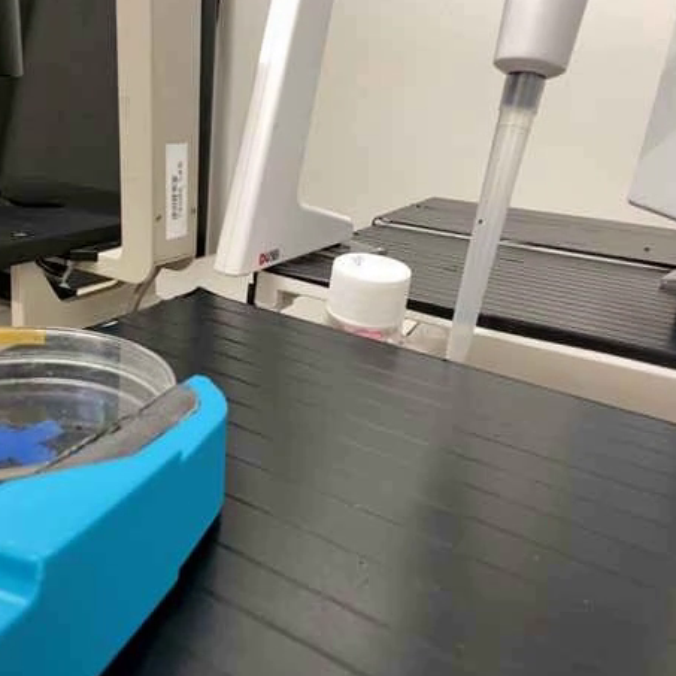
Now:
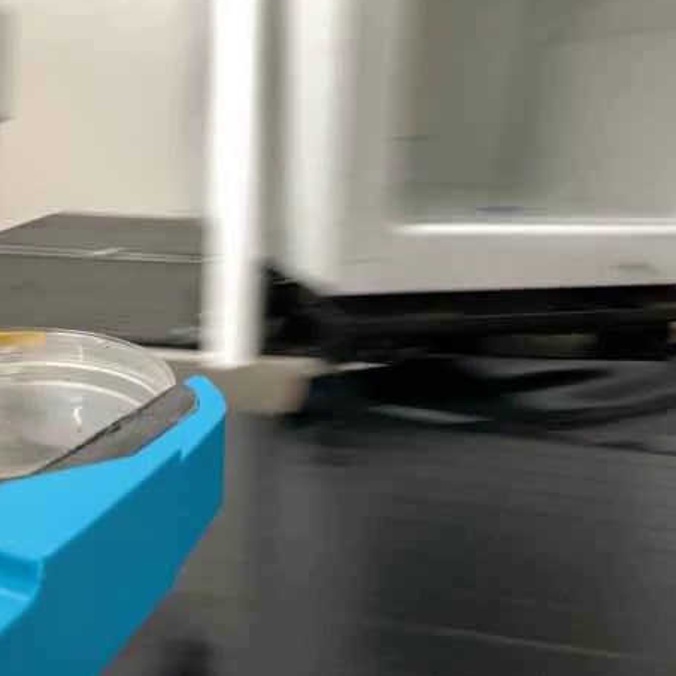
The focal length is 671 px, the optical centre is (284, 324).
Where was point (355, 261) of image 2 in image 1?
out of view
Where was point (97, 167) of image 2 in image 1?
[466, 154]
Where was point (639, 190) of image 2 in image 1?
out of view
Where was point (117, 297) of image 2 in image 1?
[572, 292]
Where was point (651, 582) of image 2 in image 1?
out of view
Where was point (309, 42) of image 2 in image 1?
out of view
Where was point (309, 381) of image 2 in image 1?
out of view
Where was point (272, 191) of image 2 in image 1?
out of view
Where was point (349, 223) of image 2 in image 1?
out of view
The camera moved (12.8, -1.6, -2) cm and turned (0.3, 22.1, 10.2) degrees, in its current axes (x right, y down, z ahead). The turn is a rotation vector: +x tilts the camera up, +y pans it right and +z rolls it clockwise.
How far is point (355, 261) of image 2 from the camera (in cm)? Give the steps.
Match in image 1: out of view, so can't triangulate
Depth ≈ 32.1 cm
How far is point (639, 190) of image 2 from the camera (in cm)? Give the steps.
Match in image 1: out of view, so can't triangulate
Depth ≈ 50.2 cm
